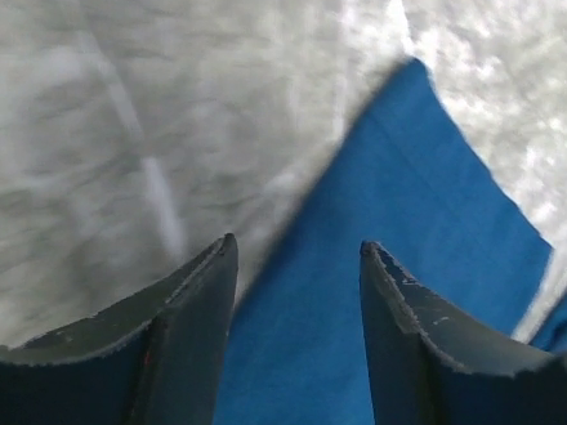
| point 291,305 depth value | 17 centimeters. |
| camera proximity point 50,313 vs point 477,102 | Point 50,313. |
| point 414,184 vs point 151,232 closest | Point 151,232. |
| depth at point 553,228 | 27 centimeters. |
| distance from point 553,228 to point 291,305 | 18 centimeters. |
